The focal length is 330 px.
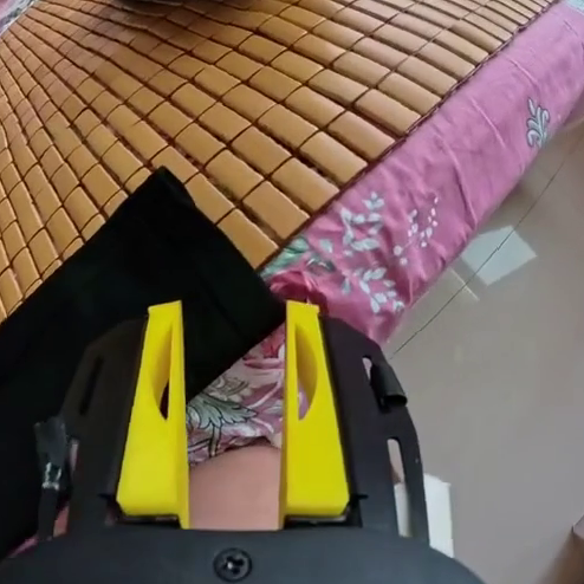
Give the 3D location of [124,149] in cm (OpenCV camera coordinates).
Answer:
(-16.5, -14.8, 29.0)

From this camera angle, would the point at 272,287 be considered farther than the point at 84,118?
No

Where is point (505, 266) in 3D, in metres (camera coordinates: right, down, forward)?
(0.617, -0.076, 0.860)

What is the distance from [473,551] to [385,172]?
100.8cm

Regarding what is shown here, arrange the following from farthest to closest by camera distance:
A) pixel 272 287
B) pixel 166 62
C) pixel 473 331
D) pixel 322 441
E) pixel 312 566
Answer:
pixel 473 331
pixel 166 62
pixel 272 287
pixel 322 441
pixel 312 566

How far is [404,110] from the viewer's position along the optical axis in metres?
0.251

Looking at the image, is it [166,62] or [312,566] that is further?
[166,62]

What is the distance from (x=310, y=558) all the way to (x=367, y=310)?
0.735 ft

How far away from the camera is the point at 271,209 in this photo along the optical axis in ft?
0.819

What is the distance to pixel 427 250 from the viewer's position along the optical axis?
0.267m

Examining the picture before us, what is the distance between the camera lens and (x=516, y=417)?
2.480 ft

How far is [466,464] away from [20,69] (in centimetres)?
135.6

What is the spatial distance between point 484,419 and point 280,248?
0.825m

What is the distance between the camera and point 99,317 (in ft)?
0.807

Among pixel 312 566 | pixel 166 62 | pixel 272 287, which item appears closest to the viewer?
pixel 312 566

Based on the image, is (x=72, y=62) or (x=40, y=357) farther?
(x=72, y=62)

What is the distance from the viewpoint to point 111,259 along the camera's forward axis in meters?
0.254

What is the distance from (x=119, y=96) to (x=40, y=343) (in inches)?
11.44

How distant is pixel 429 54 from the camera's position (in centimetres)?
26.1

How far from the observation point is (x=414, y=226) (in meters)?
0.255

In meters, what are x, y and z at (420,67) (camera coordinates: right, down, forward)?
(0.125, -0.204, 0.259)

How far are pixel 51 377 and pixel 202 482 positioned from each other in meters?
0.166

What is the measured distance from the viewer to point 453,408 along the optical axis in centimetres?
79.2
